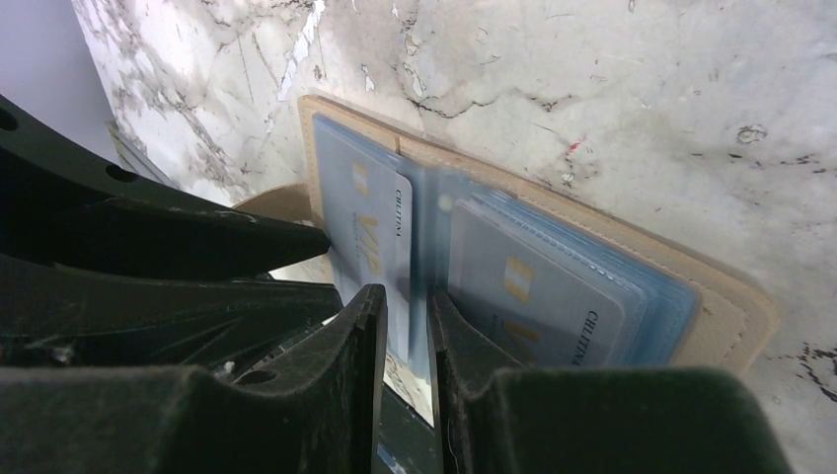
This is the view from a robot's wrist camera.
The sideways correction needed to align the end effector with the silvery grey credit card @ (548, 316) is 3.8 cm right.
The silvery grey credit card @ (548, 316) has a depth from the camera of 11.0 cm.
